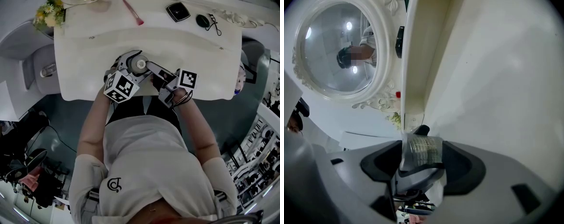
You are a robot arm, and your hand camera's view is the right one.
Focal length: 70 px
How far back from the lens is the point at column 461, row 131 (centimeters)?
9.6 cm
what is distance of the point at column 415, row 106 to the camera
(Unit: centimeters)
29.8 cm
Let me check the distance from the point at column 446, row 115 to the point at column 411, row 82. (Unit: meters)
0.200 m
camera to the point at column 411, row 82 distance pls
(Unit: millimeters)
266 mm
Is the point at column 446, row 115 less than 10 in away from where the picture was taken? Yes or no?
Yes
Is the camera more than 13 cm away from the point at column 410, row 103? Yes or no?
Yes
